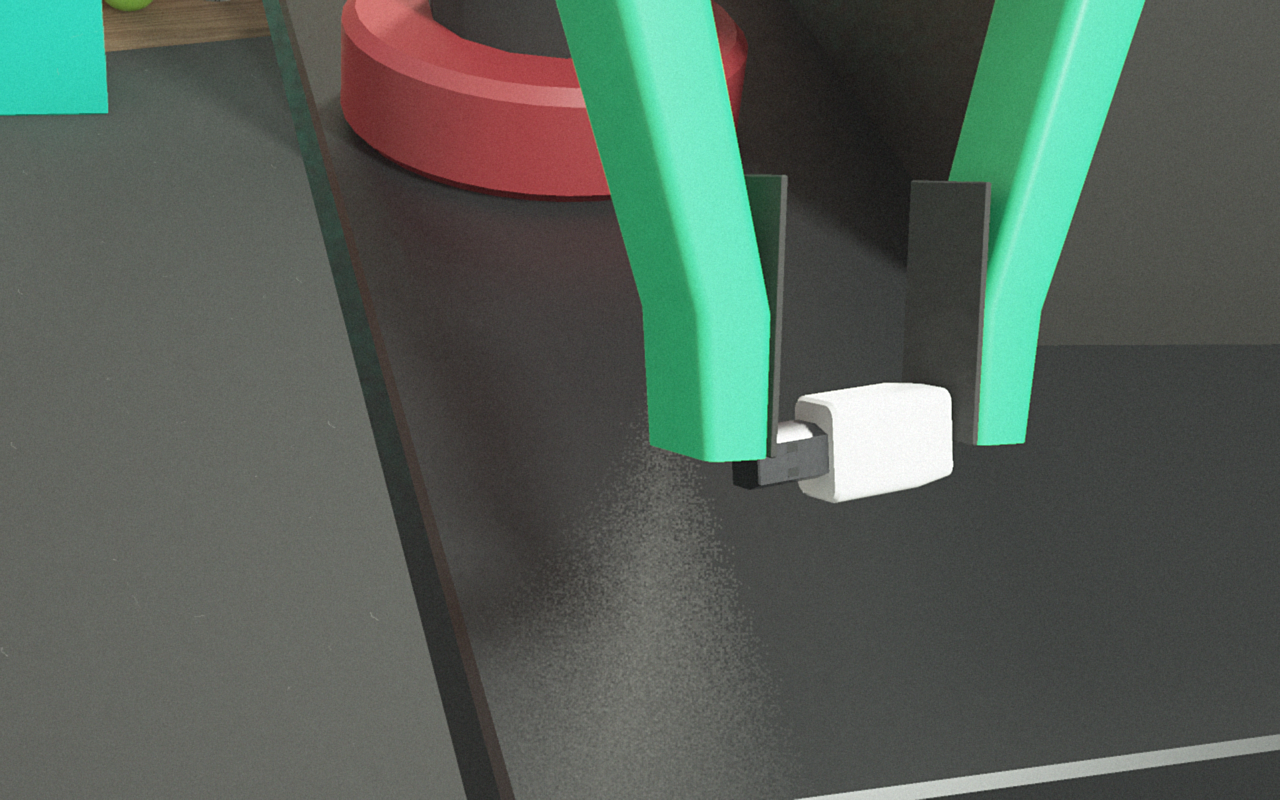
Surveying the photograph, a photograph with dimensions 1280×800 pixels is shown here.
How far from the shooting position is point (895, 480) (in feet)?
0.821

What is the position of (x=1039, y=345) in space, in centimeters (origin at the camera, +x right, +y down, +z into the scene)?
(10.5, -1.4, 45.4)

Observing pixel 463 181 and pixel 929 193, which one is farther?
pixel 463 181

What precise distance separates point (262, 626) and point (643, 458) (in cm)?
102.9

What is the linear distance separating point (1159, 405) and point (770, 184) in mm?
233

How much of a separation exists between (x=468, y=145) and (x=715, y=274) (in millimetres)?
271

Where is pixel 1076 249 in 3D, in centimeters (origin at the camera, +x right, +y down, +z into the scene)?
(11.1, -3.8, 44.0)

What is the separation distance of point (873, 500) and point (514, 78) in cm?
17.0

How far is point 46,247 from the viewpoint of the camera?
183.8 cm

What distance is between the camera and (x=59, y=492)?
1.482 metres

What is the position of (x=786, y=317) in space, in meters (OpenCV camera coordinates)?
(0.038, -0.022, 0.453)

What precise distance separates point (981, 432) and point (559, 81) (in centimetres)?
25.8

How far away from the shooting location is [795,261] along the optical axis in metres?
0.481

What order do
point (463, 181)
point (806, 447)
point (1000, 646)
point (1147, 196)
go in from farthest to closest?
point (463, 181), point (1147, 196), point (1000, 646), point (806, 447)

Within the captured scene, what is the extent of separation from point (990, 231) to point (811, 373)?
17.8 cm

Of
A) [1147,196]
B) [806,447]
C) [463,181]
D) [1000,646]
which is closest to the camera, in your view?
[806,447]

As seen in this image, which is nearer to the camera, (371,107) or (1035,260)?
(1035,260)

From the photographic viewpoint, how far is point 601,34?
0.222 m

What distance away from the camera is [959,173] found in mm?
263

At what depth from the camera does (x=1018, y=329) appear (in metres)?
0.254

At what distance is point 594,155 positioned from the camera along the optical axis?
1.599ft

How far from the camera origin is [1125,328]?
17.95 inches
